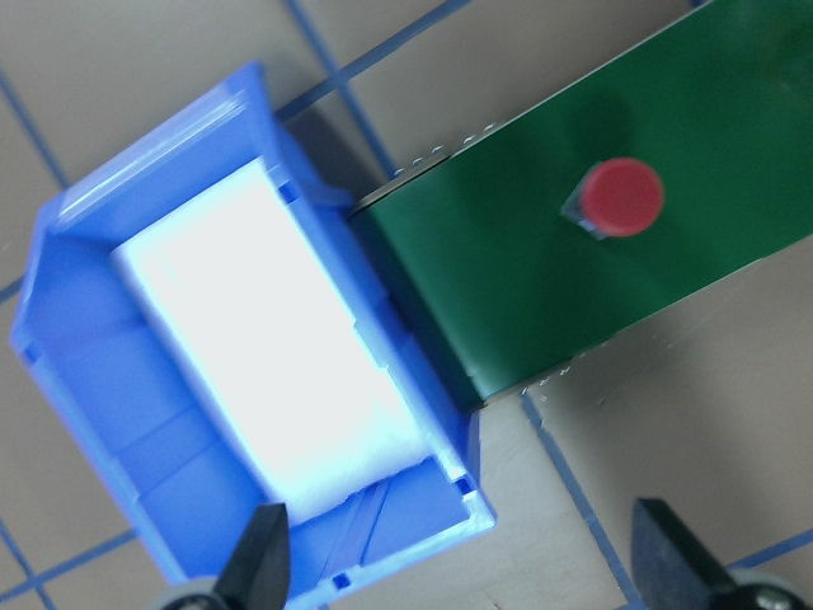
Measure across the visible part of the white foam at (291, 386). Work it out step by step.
Physical span: about 25.2 cm
Endpoints: (183, 205), (354, 491)
Span in pixels = sqrt((354 - 183)^2 + (491 - 205)^2) = 333 px
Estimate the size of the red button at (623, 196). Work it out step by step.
Physical span: about 3.9 cm
Endpoints: (581, 196), (663, 196)
Span in pixels = 663 - 581 = 82 px
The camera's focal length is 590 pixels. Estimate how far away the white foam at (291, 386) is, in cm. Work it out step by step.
Distance = focal length * physical span / span in pixels = 590 * 25.2 / 333 = 44.6 cm
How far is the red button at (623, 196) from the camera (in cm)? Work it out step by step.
Distance = focal length * physical span / span in pixels = 590 * 3.9 / 82 = 28.1 cm
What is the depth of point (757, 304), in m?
0.428
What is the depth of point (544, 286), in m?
0.372
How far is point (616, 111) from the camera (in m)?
0.352
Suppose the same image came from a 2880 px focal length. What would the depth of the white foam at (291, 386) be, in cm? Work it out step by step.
Distance = focal length * physical span / span in pixels = 2880 * 25.2 / 333 = 217.9 cm
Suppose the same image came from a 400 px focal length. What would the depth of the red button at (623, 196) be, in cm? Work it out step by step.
Distance = focal length * physical span / span in pixels = 400 * 3.9 / 82 = 19.0 cm
